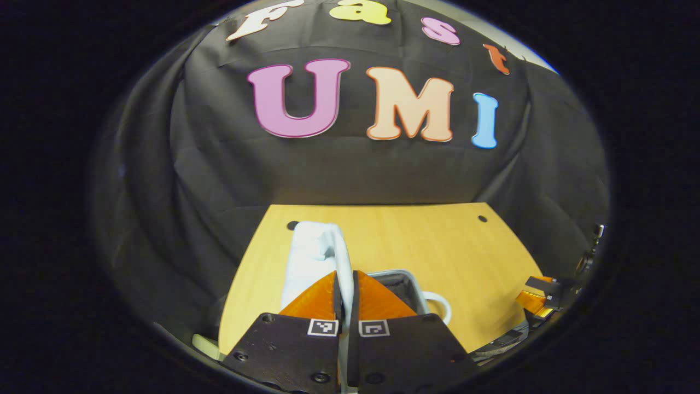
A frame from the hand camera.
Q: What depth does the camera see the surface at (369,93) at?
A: 43.3 centimeters.
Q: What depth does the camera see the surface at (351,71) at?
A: 38.3 centimeters.
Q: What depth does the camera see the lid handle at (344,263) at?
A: 12.7 centimeters.
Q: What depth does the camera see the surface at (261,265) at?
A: 46.7 centimeters.
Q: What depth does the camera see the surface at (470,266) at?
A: 44.7 centimeters.
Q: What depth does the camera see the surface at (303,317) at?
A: 7.1 centimeters.
